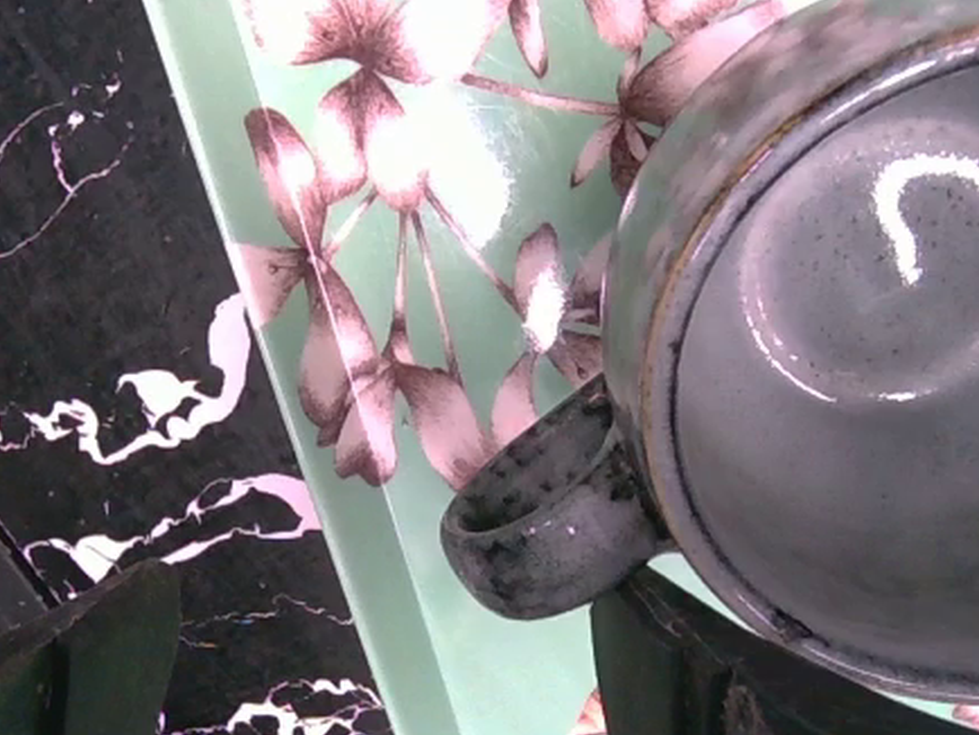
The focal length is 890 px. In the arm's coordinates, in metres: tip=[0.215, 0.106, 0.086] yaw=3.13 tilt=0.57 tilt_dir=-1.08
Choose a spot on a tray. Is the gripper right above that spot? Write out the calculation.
Tray: pixel (422, 111)
Where the gripper would land: (476, 439)
Error right in the picture ≈ -0.014 m
Error up in the picture ≈ 0.072 m
Picture right, in the arm's axes = (cos(yaw), sin(yaw)) = (cos(3.13), sin(3.13)) = (-1.000, 0.012)
Picture up, in the arm's axes = (-sin(yaw), cos(yaw)) = (-0.012, -1.000)
Move = error right * picture right + error up * picture up = -0.014 * (-1.000, 0.012) + 0.072 * (-0.012, -1.000) = (0.013, -0.072) m
Target = tip + move = (0.215, 0.106) + (0.013, -0.072) = (0.228, 0.034) m
Distance to move = sqrt(0.013^2 + (-0.072)^2) = 0.073 m
Lined up (within 0.02 m)? 0.073 >= 0.02, so no
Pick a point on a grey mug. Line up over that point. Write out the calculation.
Grey mug: pixel (869, 400)
Where the gripper would land: (476, 439)
Error right in the picture ≈ 0.079 m
Error up in the picture ≈ 0.025 m
Picture right, in the arm's axes = (cos(yaw), sin(yaw)) = (cos(3.13), sin(3.13)) = (-1.000, 0.012)
Picture up, in the arm's axes = (-sin(yaw), cos(yaw)) = (-0.012, -1.000)
Move = error right * picture right + error up * picture up = 0.079 * (-1.000, 0.012) + 0.025 * (-0.012, -1.000) = (-0.079, -0.024) m
Target = tip + move = (0.215, 0.106) + (-0.079, -0.024) = (0.136, 0.082) m
Distance to move = sqrt((-0.079)^2 + (-0.024)^2) = 0.083 m
Lined up already (within 0.02 m)? 0.083 >= 0.02, so no
